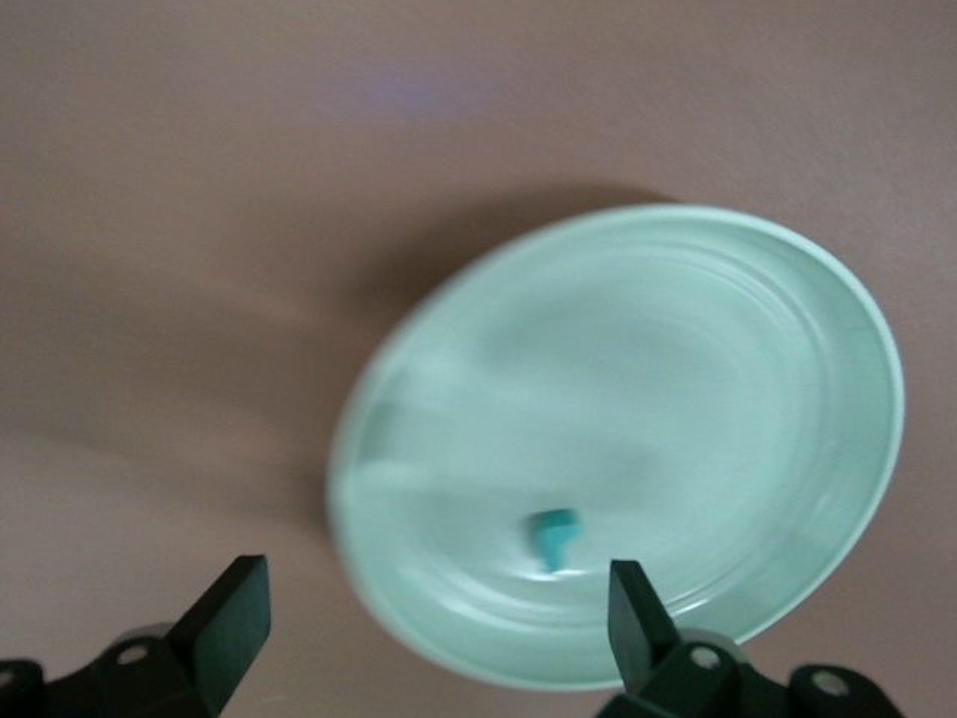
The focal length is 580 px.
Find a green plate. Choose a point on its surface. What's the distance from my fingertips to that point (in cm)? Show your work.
Where the fingertips would meet: pixel (444, 572), depth ~ 16.4 cm
Green plate: pixel (718, 361), depth ~ 20.3 cm
Ahead = object depth - fingertip depth = 20.3 - 16.4 = 3.9 cm
Right of the fingertips ~ 9.4 cm
Down from the fingertips ~ -6.0 cm
Distance = sqrt(ahead**2 + right**2 + down**2) = sqrt(3.9**2 + 9.4**2 + (-6.0)**2) = 11.8 cm
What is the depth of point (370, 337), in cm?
19.2
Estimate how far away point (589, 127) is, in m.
0.17
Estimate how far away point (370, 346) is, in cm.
19.3
